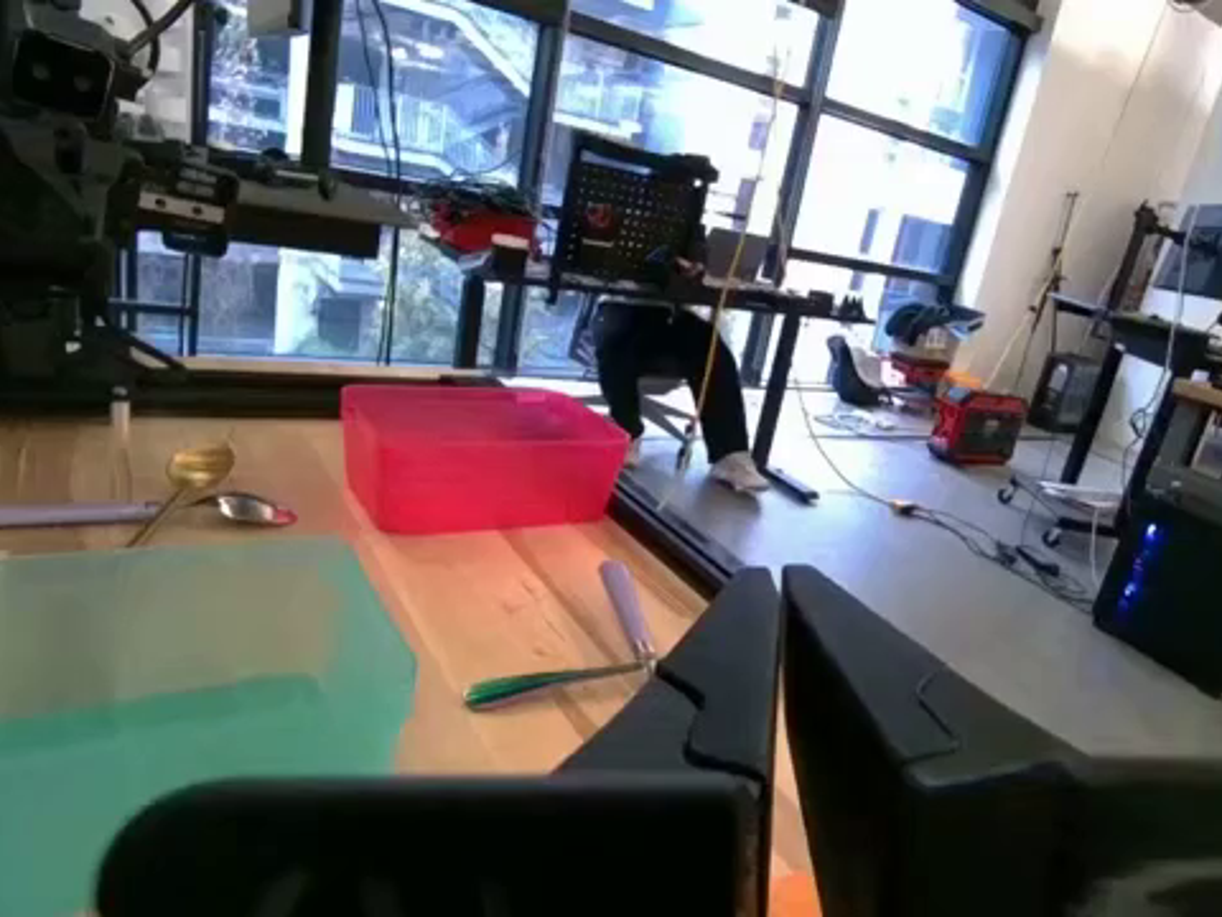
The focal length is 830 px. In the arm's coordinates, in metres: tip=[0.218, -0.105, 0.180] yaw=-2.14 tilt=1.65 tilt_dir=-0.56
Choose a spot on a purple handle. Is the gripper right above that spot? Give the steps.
Purple handle: pixel (614, 574)
Where the gripper would land: below the image
Offset right in the image: about -0.028 m
Offset up in the image: about 0.374 m
Image right, in the arm's axes = (cos(yaw), sin(yaw)) = (cos(-2.14), sin(-2.14)) = (-0.539, -0.842)
Image up, in the arm's axes = (-sin(yaw), cos(yaw)) = (0.842, -0.539)
Move = offset right * image right + offset up * image up = -0.028 * (-0.539, -0.842) + 0.374 * (0.842, -0.539) = (0.330, -0.178) m
New position = tip + move = (0.218, -0.105) + (0.330, -0.178) = (0.548, -0.283) m
Length of the move = sqrt(0.330^2 + (-0.178)^2) = 0.375 m
Lined up (within 0.02 m)? 0.375 >= 0.02, so no
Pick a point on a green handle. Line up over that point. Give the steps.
Green handle: pixel (490, 691)
Where the gripper would land: below the image
Offset right in the image: about -0.074 m
Offset up in the image: about 0.255 m
Image right, in the arm's axes = (cos(yaw), sin(yaw)) = (cos(-2.14), sin(-2.14)) = (-0.539, -0.842)
Image up, in the arm's axes = (-sin(yaw), cos(yaw)) = (0.842, -0.539)
Move = offset right * image right + offset up * image up = -0.074 * (-0.539, -0.842) + 0.255 * (0.842, -0.539) = (0.255, -0.075) m
New position = tip + move = (0.218, -0.105) + (0.255, -0.075) = (0.473, -0.180) m
Length of the move = sqrt(0.255^2 + (-0.075)^2) = 0.266 m
Lined up before moving (within 0.02 m)? 0.266 >= 0.02, so no
